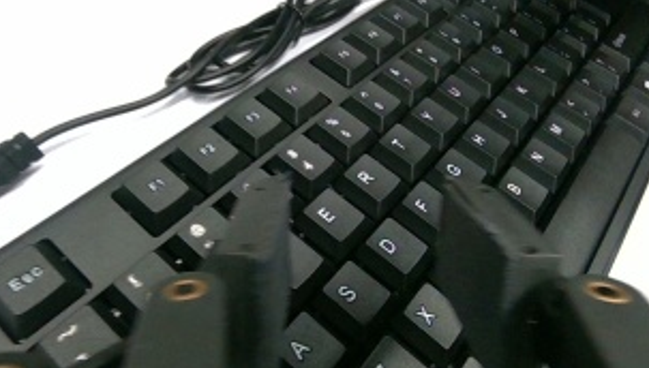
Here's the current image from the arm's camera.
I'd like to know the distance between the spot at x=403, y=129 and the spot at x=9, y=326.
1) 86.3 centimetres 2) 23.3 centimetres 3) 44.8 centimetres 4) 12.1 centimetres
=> 4
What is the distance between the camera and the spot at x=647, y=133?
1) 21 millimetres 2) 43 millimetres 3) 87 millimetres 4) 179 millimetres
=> 4
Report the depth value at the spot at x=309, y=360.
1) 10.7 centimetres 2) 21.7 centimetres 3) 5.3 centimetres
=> 1
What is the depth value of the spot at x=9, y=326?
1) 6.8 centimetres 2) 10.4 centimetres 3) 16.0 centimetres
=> 2
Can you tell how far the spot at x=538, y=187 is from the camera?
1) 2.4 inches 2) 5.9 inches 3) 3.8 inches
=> 2
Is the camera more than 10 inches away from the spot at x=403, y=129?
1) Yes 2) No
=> 2
